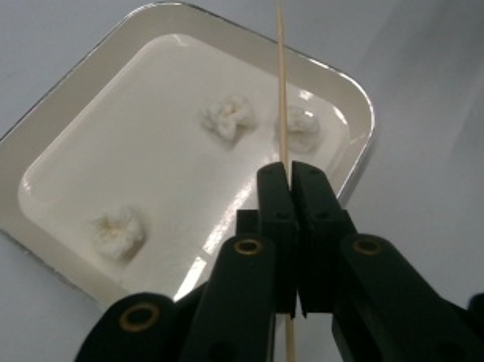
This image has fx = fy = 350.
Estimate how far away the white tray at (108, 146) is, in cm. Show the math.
Real size ≈ 15.0 cm
Edge pixels: (58, 272), (232, 24)
Size in pixels = √((232 - 58)² + (272 - 24)²) = 303 px
Distance = focal length · real size / size in pixels = 350 · 15.0 / 303 = 17.3 cm
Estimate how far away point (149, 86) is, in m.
0.20
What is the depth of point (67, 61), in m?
0.21
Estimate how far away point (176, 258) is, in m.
0.16
